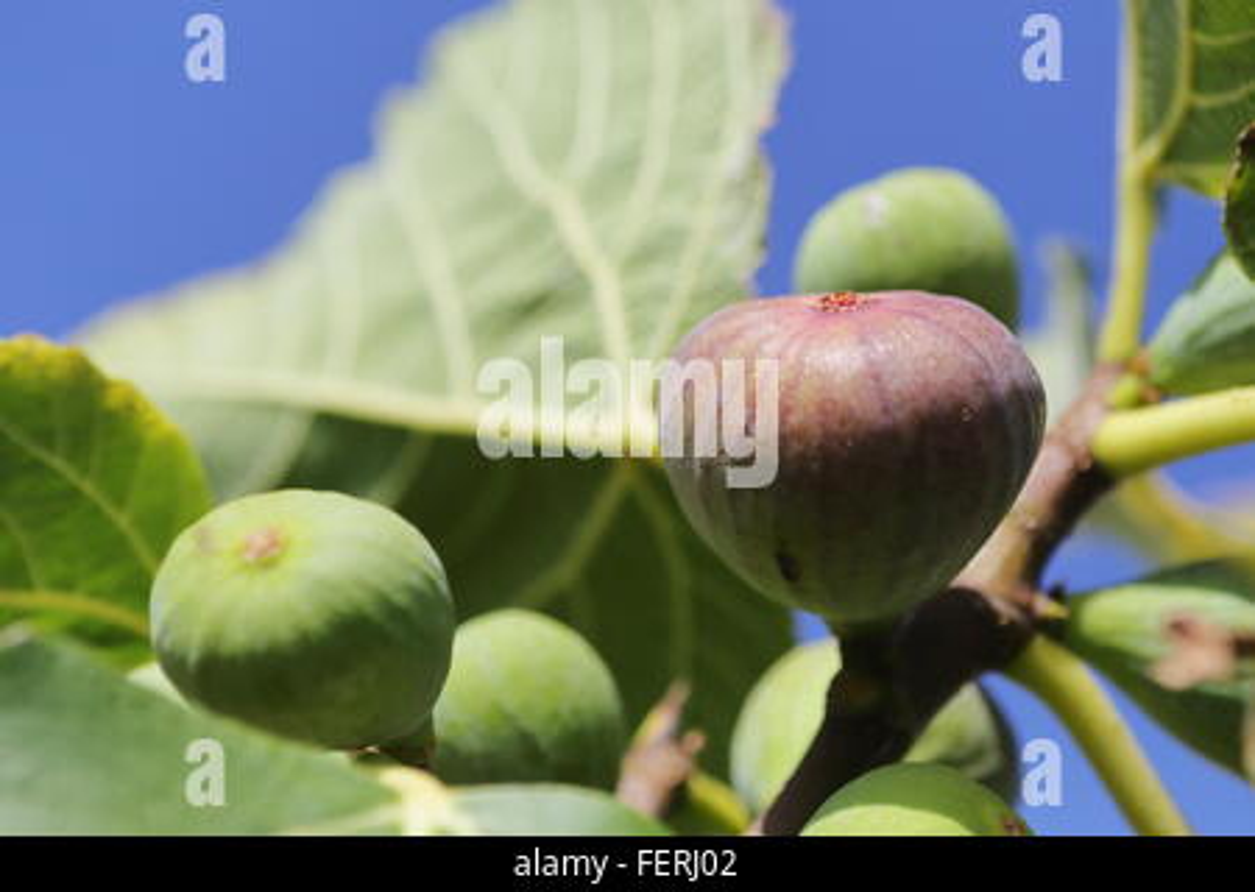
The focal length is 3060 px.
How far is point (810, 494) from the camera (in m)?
0.361
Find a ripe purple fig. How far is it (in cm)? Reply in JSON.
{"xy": [852, 444], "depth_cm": 35.9}
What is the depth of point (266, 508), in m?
0.366
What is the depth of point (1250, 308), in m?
0.428
